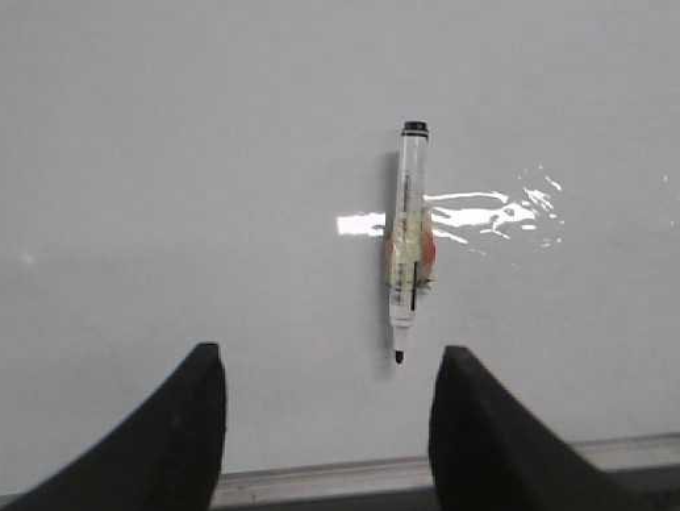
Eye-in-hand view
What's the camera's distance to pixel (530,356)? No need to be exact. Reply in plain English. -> Along the camera's viewing axis, pixel (530,356) is 40 cm out.
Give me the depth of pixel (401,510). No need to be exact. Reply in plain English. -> Pixel (401,510) has a depth from the camera of 39 cm.
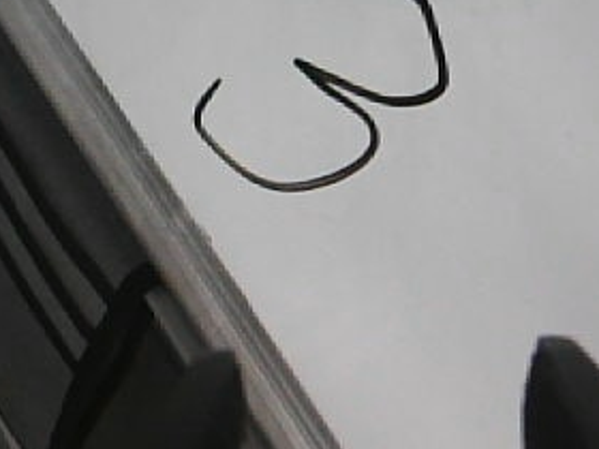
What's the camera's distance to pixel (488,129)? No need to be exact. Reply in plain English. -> Along the camera's viewing axis, pixel (488,129) is 29 cm out.
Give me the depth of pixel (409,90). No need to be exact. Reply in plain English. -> Pixel (409,90) has a depth from the camera of 31 cm.
